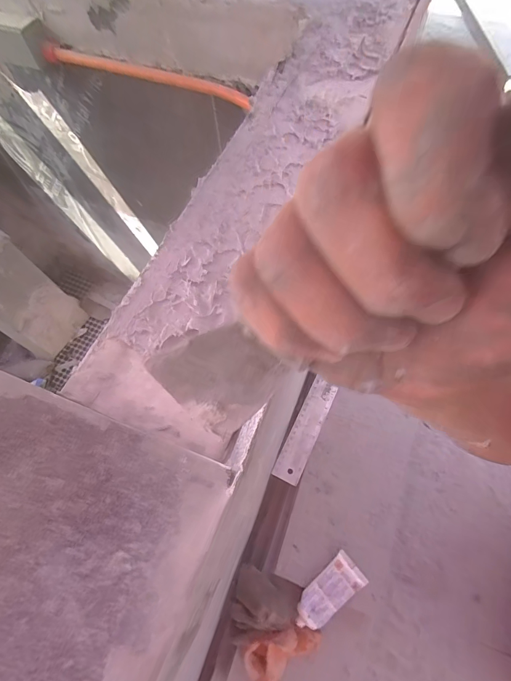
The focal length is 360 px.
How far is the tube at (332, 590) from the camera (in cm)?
44.5
